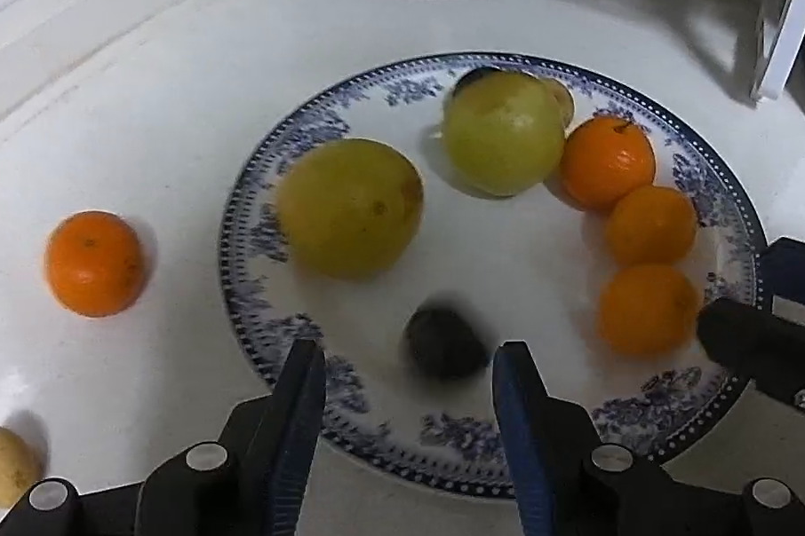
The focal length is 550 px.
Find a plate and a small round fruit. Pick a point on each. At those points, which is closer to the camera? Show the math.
Plate: at (526, 261), depth ≈ 20.1 cm
Small round fruit: at (353, 197), depth ≈ 16.7 cm
Comparison: 16.7 < 20.1
Closer: small round fruit
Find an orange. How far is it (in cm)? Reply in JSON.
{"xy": [91, 253], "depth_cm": 16.8}
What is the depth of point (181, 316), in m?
0.187
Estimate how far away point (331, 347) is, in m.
0.170
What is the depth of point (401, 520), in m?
0.140
